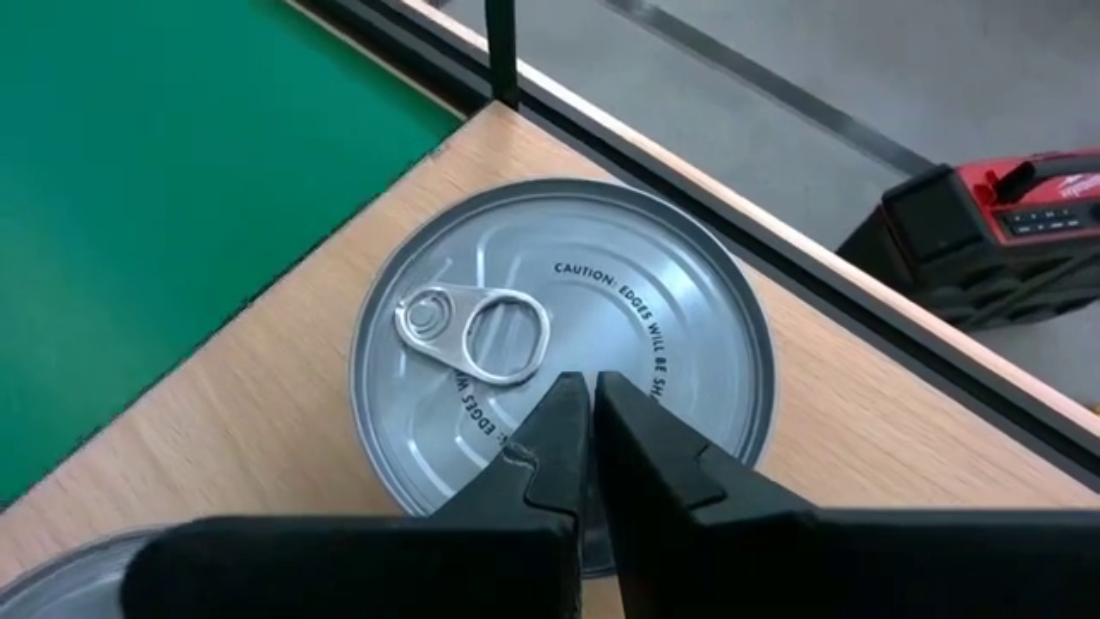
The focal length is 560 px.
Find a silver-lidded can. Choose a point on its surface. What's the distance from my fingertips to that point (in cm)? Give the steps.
Where the fingertips would meet: at (601, 400), depth ≈ 10.9 cm
Silver-lidded can: at (574, 243), depth ≈ 12.5 cm
Ahead = object depth - fingertip depth = 12.5 - 10.9 = 1.6 cm
Right of the fingertips ≈ -0.4 cm
Down from the fingertips ≈ -3.2 cm
Straight-line distance = sqrt(ahead^2 + right^2 + down^2) = sqrt(1.6^2 + (-0.4)^2 + (-3.2)^2) = 3.6 cm
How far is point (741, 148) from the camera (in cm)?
134.4
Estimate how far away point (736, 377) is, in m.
0.116
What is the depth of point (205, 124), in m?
0.241
